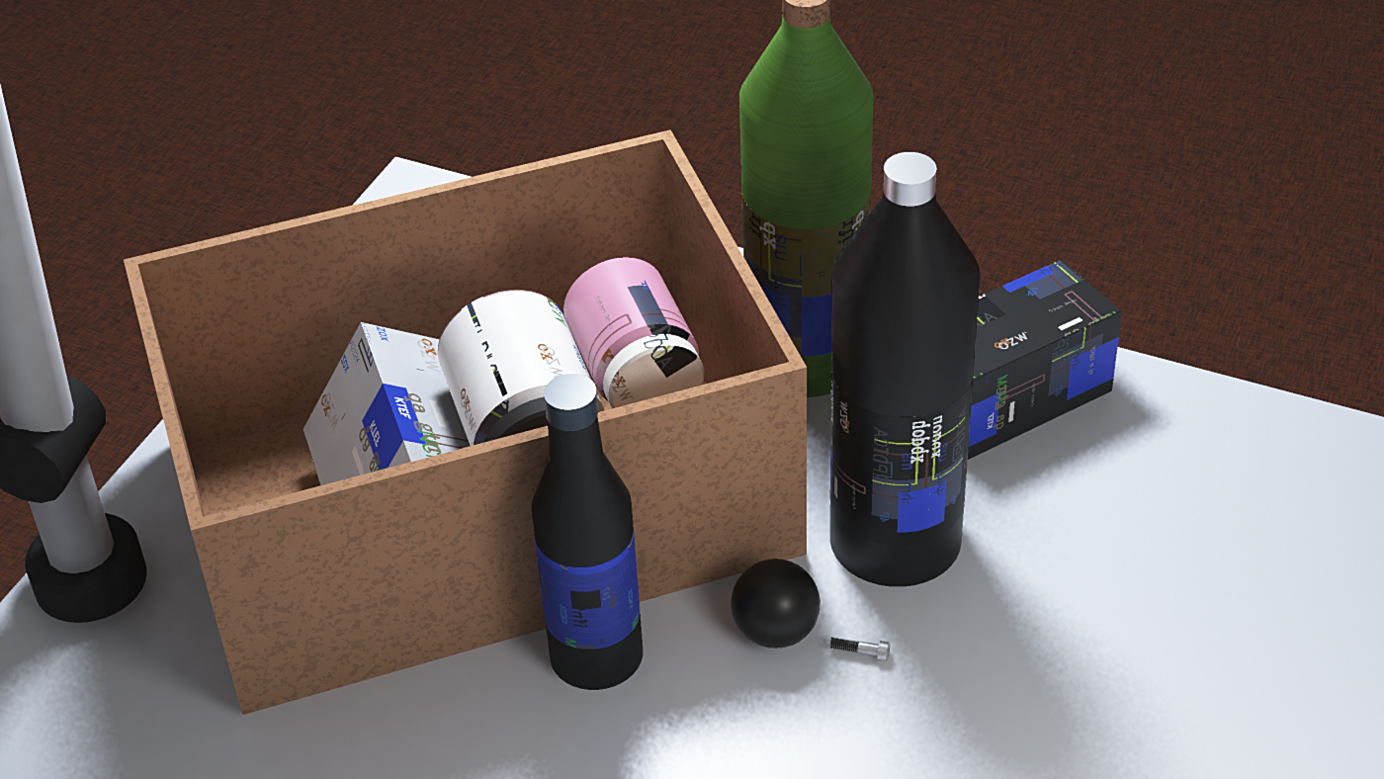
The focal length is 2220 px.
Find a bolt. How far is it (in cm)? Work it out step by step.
Location: (862, 648)
Edge pixels: (829, 642), (889, 651)
Size in pixels = sqrt((889 - 829)^2 + (651 - 642)^2) = 61 px
Real size ≈ 3.8 cm
Distance from the camera = focal length * real size / size in pixels = 2220 * 3.8 / 61 = 138.3 cm
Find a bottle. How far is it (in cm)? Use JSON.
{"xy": [804, 174], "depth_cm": 144.8}
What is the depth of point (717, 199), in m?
2.850
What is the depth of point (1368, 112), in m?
2.934
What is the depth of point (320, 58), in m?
3.111
